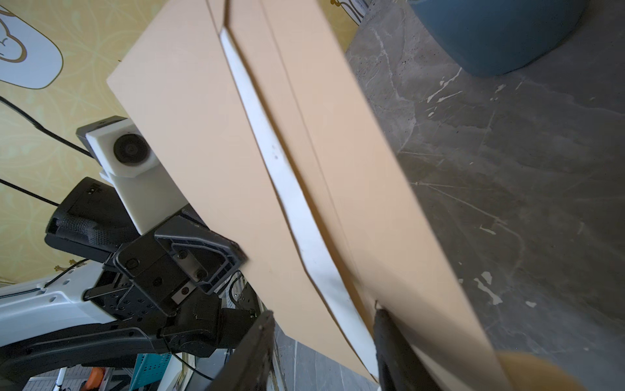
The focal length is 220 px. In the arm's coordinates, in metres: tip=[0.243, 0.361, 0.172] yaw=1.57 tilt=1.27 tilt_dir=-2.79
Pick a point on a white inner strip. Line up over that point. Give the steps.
White inner strip: pixel (317, 261)
Spot straight below the gripper: (361, 329)
Gap right in the picture ≈ 0.002 m
Gap up in the picture ≈ 0.025 m
Picture right, in the arm's axes = (cos(yaw), sin(yaw)) = (cos(1.57), sin(1.57)) = (0.001, 1.000)
Picture up, in the arm's axes = (-sin(yaw), cos(yaw)) = (-1.000, 0.001)
Move = gap right * picture right + gap up * picture up = 0.002 * (0.001, 1.000) + 0.025 * (-1.000, 0.001) = (-0.025, 0.002) m
Target = tip + move = (0.243, 0.361) + (-0.025, 0.002) = (0.218, 0.363) m
Distance to move = sqrt((-0.025)^2 + 0.002^2) = 0.025 m
Already lined up (within 0.02 m)? 0.025 >= 0.02, so no
